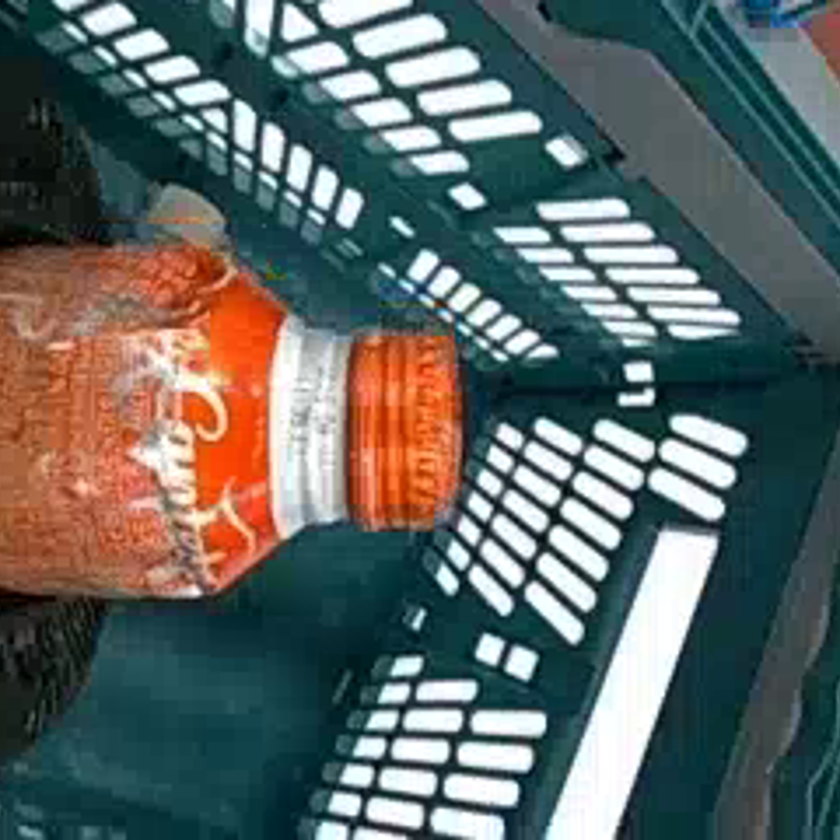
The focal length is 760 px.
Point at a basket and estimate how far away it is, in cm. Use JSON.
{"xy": [533, 173], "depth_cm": 25.2}
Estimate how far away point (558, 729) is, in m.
0.287
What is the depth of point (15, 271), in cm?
14.6
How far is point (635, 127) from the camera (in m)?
0.211
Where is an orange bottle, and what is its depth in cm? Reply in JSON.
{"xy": [64, 421], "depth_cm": 13.2}
